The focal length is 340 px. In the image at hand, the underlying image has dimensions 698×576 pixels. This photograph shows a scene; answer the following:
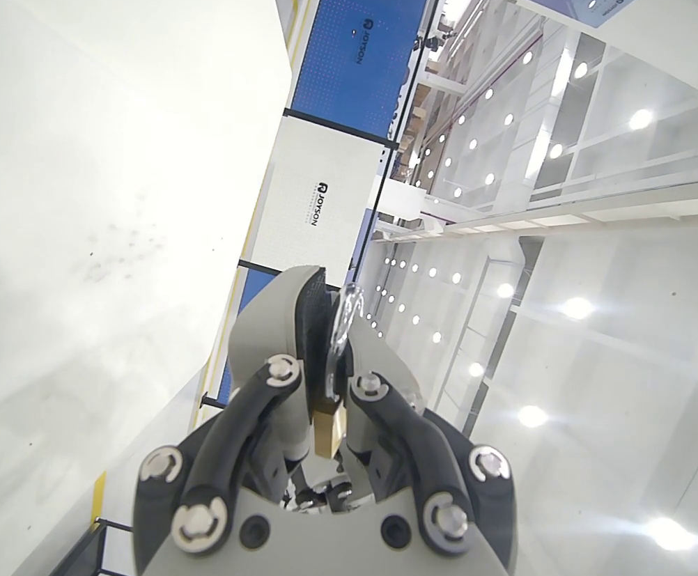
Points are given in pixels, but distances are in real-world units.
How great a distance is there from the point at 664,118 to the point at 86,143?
751.7 centimetres

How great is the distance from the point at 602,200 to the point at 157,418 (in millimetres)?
7461

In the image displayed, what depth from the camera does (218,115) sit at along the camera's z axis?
354 mm

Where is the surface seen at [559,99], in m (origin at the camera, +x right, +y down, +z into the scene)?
(4.284, -3.836, 6.862)

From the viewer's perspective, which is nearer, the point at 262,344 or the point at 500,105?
the point at 262,344

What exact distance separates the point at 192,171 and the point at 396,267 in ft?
29.402

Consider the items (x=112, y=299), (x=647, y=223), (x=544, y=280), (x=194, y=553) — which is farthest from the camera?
(x=544, y=280)

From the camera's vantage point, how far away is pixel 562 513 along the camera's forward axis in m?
5.643

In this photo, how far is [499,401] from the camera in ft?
23.246

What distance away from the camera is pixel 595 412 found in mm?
5801

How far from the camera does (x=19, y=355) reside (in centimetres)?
18.3

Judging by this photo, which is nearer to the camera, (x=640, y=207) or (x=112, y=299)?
(x=112, y=299)

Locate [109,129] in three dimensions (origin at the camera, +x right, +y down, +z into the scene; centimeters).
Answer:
(-15.3, -10.1, 20.3)

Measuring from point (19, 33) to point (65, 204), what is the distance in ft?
0.290

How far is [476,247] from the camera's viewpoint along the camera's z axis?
7785 mm

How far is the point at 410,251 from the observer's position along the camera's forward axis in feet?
29.963

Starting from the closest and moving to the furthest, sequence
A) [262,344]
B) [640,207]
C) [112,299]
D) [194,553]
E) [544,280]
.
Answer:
[194,553]
[262,344]
[112,299]
[640,207]
[544,280]

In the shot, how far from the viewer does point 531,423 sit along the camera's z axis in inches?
257.39

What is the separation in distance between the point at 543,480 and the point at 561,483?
0.326m

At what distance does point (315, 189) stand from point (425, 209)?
5.311 m

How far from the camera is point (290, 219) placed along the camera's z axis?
10.040 ft

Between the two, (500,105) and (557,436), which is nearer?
(557,436)

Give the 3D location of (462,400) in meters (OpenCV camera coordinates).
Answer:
(2.554, 2.529, 7.437)
